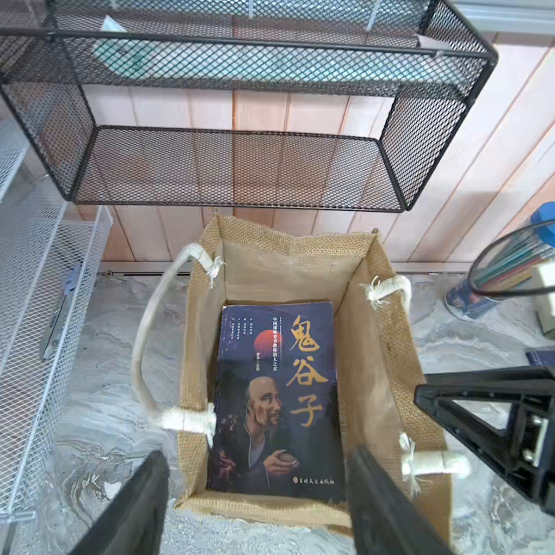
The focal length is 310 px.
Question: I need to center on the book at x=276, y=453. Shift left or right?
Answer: right

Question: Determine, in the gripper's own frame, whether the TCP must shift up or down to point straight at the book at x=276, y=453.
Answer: down

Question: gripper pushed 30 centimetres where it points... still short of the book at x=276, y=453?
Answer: no

